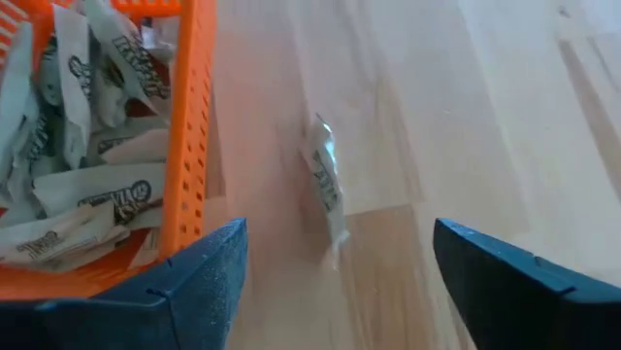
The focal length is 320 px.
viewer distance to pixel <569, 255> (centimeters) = 14.0
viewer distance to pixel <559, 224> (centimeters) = 14.3
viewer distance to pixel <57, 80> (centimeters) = 13.1
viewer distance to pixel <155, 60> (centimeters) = 14.5
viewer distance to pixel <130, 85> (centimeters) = 14.1
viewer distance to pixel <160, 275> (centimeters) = 6.7
